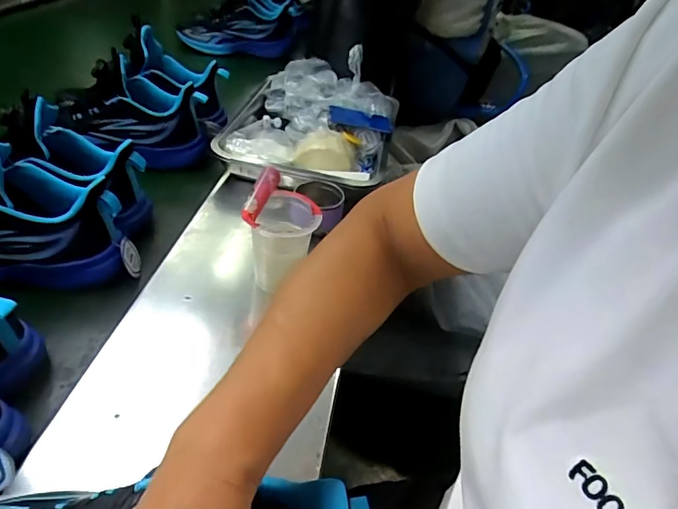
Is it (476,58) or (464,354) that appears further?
(476,58)

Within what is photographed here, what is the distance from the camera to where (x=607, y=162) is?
18.8 centimetres

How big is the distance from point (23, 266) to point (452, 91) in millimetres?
1346

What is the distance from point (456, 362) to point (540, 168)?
1111 mm

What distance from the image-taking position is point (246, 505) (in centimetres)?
21.2

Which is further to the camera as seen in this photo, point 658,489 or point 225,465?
point 225,465

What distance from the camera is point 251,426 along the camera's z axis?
0.226m

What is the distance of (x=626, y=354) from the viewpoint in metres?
0.165

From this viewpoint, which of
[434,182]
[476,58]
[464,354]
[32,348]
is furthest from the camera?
[476,58]

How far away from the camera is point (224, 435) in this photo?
22.3 cm

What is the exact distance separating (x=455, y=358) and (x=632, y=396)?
3.736 ft

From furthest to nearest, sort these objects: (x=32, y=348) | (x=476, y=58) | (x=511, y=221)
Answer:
(x=476, y=58) → (x=32, y=348) → (x=511, y=221)

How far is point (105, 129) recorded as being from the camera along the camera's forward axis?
73.6cm

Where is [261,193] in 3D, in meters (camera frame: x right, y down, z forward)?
(-0.083, -0.065, 0.504)

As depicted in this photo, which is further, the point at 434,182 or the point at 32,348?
the point at 32,348

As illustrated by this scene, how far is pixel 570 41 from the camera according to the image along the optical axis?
2106 mm

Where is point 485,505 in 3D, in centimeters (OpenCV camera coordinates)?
(6.2, 10.6, 19.9)

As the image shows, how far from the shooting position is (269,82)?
928 mm

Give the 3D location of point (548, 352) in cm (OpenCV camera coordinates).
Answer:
(8.5, 4.0, 19.1)

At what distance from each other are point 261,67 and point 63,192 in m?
0.803

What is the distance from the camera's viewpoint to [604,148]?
0.189 meters

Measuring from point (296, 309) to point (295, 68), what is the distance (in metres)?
0.749

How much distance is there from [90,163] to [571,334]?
0.632 meters
